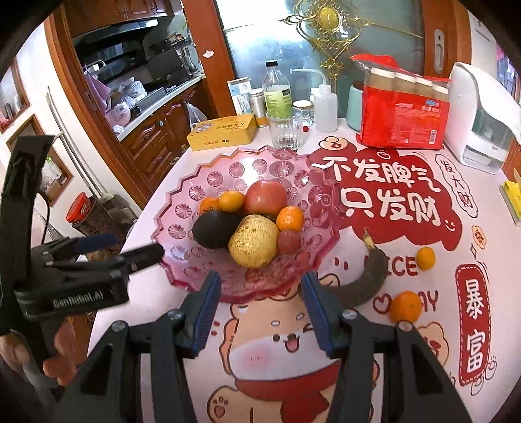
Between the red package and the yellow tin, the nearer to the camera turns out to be the red package.
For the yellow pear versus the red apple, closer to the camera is the yellow pear.
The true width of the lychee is 3cm.
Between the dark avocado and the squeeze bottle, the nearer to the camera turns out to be the dark avocado.
